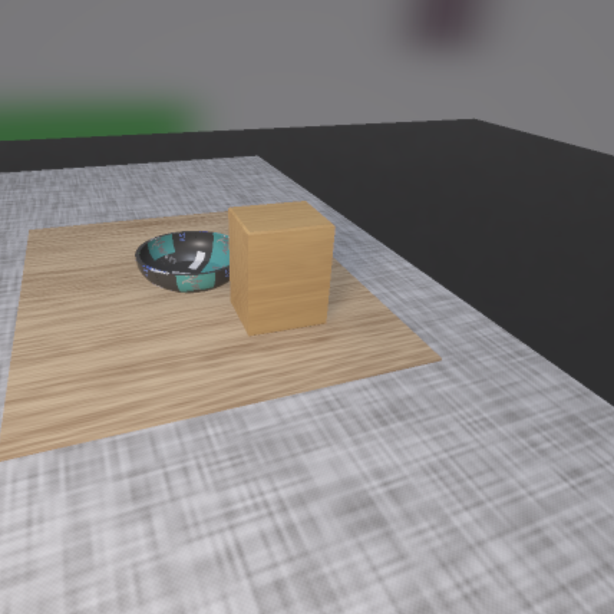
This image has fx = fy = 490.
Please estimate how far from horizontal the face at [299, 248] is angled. Approximately 90°
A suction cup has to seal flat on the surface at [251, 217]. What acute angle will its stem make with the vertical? Approximately 0°
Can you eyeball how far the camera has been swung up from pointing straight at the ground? Approximately 59°
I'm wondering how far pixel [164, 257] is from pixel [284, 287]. Approximately 6.2 inches
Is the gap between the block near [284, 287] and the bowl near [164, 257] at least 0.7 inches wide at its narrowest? No
